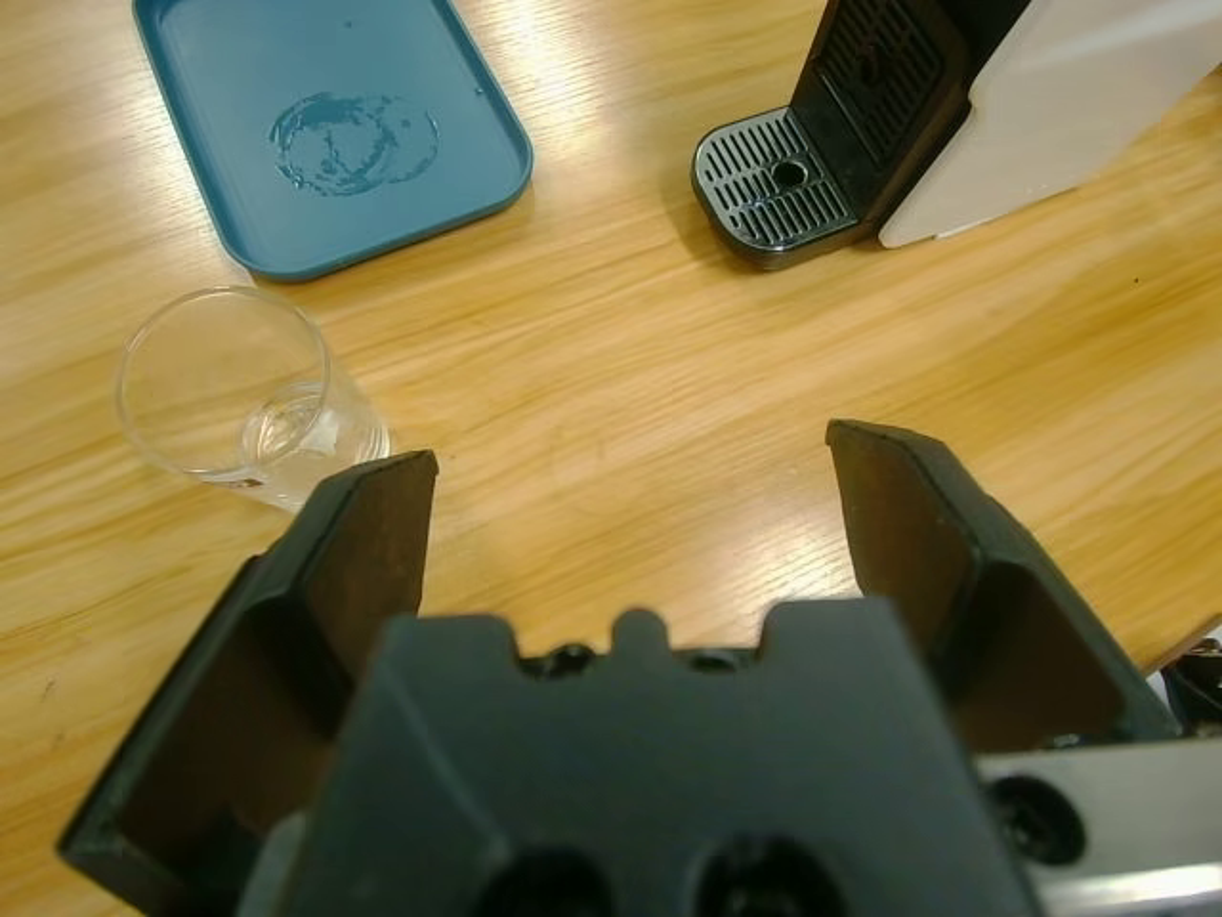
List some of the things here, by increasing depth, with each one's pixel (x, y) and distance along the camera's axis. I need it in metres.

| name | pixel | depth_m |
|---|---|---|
| black white coffee machine | [904, 121] | 0.260 |
| clear drinking glass | [237, 388] | 0.276 |
| blue plastic tray | [317, 136] | 0.314 |

